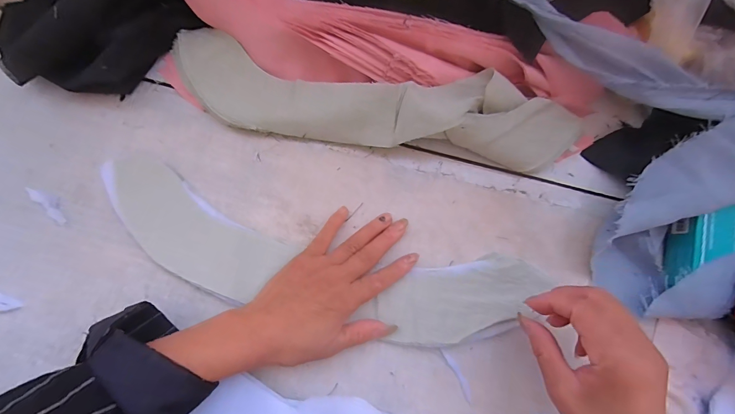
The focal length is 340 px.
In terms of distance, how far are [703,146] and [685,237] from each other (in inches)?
3.22

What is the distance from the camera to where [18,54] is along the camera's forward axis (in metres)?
0.329

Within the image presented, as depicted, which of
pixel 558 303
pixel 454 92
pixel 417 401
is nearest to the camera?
pixel 558 303

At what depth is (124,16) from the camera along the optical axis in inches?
12.71

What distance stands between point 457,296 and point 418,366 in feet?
0.235

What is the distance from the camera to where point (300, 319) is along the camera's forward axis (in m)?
0.273

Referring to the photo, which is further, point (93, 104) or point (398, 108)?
point (93, 104)

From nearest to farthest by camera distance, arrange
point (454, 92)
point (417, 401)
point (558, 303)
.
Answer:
1. point (558, 303)
2. point (417, 401)
3. point (454, 92)

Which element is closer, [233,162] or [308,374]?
[308,374]

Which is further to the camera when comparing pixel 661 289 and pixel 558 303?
pixel 661 289

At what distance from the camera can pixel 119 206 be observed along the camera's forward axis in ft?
1.071

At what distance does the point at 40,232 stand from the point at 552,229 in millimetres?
498

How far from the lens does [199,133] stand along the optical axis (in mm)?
346

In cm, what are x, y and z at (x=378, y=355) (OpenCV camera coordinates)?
(1.0, 13.5, 30.6)

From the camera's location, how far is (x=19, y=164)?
0.337 metres

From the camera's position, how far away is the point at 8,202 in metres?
0.330

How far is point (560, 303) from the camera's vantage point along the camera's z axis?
0.239 meters

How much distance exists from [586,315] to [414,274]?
13.5 centimetres

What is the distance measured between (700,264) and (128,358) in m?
0.463

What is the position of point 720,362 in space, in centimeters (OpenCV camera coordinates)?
(31.3, 13.8, 29.8)

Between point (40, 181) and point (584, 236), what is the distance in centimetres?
53.8

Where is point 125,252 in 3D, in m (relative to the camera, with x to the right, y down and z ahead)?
(-0.231, 0.043, 0.322)

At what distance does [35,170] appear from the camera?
33.7 cm
